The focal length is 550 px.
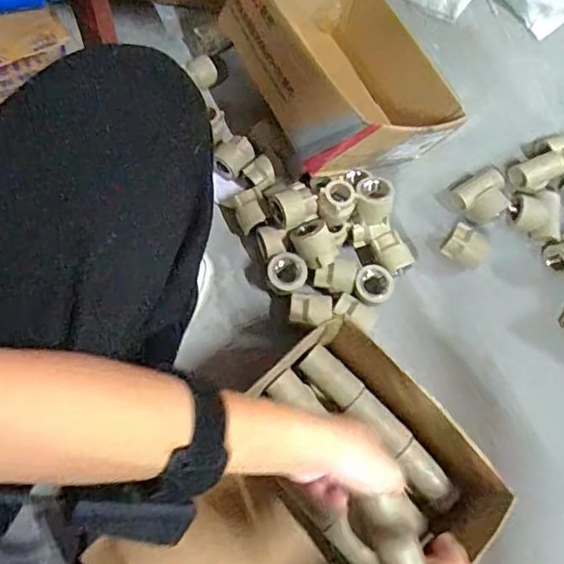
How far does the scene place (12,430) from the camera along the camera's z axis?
0.23 meters

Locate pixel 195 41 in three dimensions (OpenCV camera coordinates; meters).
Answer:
(-0.128, -0.354, 0.760)

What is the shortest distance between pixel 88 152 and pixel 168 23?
58.0cm

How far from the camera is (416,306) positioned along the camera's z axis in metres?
0.69

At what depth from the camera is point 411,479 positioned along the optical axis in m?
0.58

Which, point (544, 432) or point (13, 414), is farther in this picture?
point (544, 432)

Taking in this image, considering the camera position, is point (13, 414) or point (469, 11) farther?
point (469, 11)

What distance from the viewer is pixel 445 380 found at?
2.216 ft

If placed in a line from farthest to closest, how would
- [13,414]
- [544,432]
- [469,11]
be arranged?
[469,11] → [544,432] → [13,414]

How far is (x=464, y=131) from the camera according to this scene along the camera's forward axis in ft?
2.44

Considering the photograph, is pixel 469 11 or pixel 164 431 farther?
pixel 469 11

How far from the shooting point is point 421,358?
67.7 cm

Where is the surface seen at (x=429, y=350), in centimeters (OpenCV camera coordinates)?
(17.4, 7.5, 68.4)

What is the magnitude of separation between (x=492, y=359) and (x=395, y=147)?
0.906ft

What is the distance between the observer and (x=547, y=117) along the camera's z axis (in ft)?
2.53

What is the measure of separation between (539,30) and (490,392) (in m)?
0.55

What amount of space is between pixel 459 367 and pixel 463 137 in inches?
11.98

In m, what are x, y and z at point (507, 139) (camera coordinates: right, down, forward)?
(0.310, -0.200, 0.752)

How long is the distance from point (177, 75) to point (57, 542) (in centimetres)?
49.1

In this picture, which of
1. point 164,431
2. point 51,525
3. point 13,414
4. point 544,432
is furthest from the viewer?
point 544,432

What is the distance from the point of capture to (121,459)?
260 millimetres

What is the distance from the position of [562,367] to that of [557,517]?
0.513ft

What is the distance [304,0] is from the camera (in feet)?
2.42
